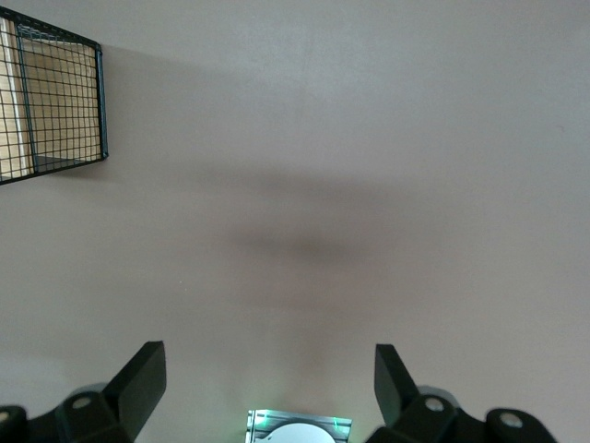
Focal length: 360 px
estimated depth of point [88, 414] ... 10.1 cm
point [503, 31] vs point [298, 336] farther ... point [298, 336]
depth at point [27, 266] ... 57.9 cm
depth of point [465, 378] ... 63.7 cm
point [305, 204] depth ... 54.4 cm
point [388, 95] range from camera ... 49.7 cm
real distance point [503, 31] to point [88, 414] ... 58.8 cm
